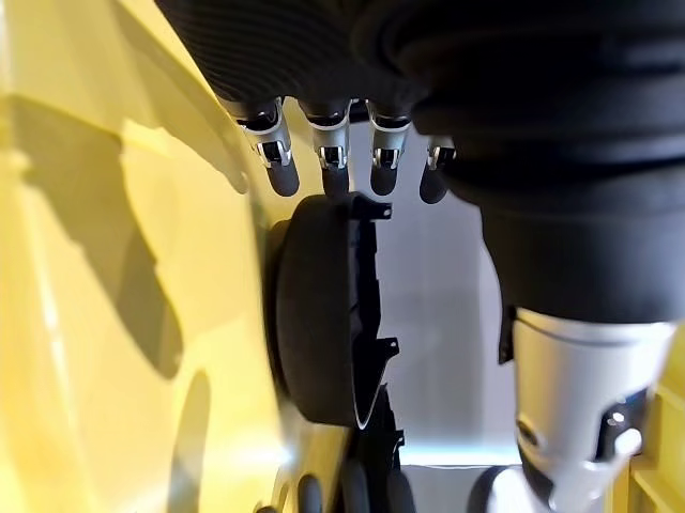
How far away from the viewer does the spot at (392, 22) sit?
51 millimeters.
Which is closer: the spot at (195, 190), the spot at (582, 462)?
The spot at (582, 462).
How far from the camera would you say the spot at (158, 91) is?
118 millimeters.
